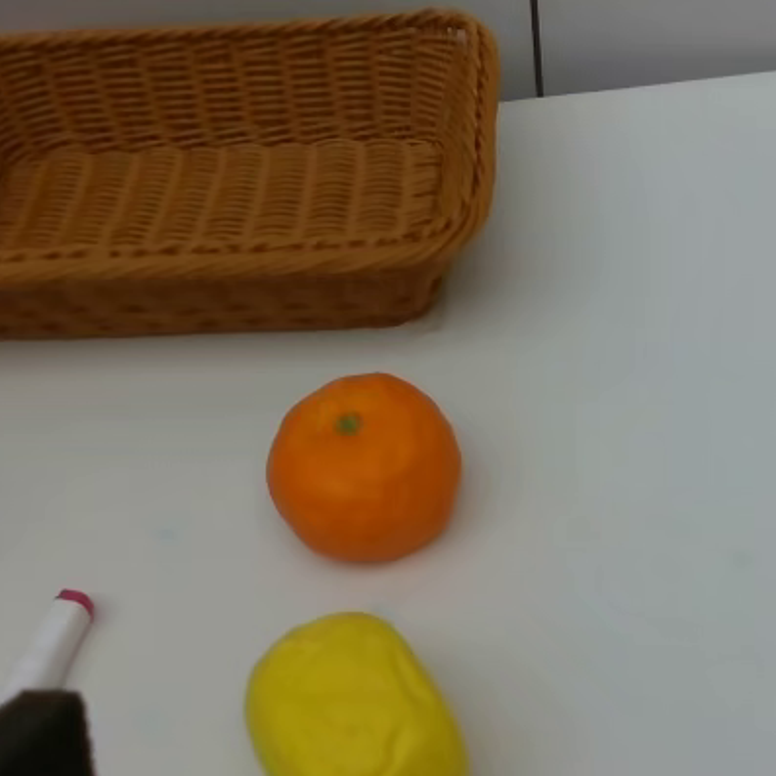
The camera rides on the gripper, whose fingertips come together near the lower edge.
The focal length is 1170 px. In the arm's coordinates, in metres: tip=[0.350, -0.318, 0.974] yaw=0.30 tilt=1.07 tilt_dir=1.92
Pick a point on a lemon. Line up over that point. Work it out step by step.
Lemon: at (352, 739)
Going straight down, the gripper lands: below the picture
Offset right in the picture ≈ -0.065 m
Offset up in the picture ≈ 0.099 m
Picture right, in the arm's axes = (cos(yaw), sin(yaw)) = (cos(0.30), sin(0.30)) = (0.955, 0.296)
Picture up, in the arm's axes = (-sin(yaw), cos(yaw)) = (-0.296, 0.955)
Move = offset right · picture right + offset up · picture up = -0.065 · (0.955, 0.296) + 0.099 · (-0.296, 0.955) = (-0.091, 0.075) m
Goal = tip + move = (0.350, -0.318) + (-0.091, 0.075) = (0.259, -0.243) m
Distance to move = √((-0.091)² + 0.075²) = 0.118 m
Lined up before the move (within 0.02 m)? 0.118 ≥ 0.02, so no
